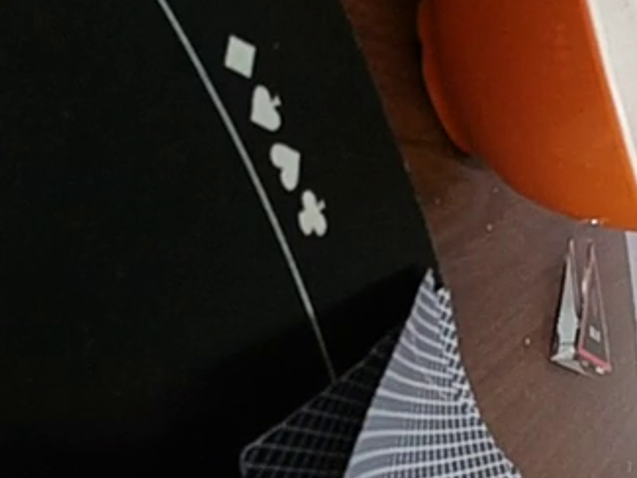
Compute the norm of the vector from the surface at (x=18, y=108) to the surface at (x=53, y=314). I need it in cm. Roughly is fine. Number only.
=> 3
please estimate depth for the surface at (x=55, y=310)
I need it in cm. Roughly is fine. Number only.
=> 8
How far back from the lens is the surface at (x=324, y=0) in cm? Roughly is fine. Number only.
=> 14
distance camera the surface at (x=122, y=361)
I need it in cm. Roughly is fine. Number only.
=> 9
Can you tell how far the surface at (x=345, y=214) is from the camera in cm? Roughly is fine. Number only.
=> 13
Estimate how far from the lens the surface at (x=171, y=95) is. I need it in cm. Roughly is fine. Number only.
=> 10
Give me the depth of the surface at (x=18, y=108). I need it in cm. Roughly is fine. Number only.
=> 8
